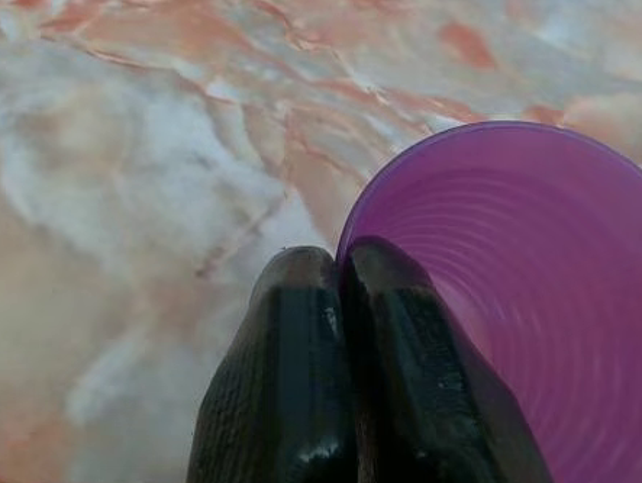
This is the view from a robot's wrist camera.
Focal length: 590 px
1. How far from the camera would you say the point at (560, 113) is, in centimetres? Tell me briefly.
Measured from the camera, the point at (560, 113) is 25.5 centimetres away.
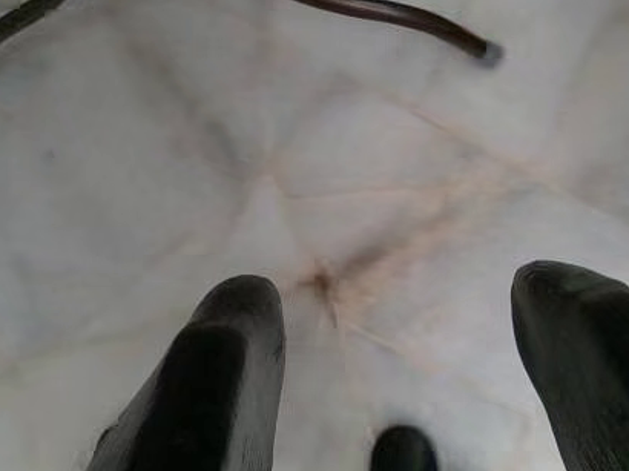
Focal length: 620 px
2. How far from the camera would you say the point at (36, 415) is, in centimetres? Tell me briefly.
Measured from the camera, the point at (36, 415) is 70.9 centimetres away.
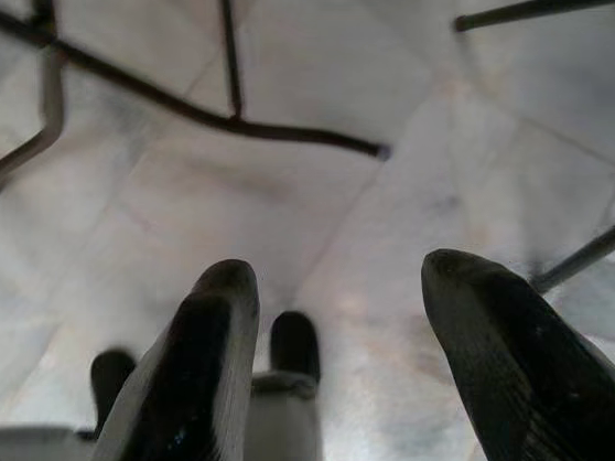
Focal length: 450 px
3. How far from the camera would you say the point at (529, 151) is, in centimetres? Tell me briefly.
Measured from the camera, the point at (529, 151) is 69.5 centimetres away.
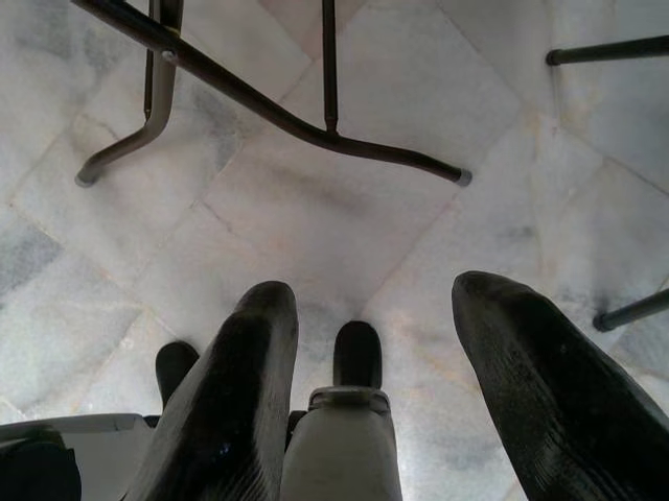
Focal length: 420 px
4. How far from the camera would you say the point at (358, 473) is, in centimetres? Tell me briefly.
Measured from the camera, the point at (358, 473) is 19.8 centimetres away.
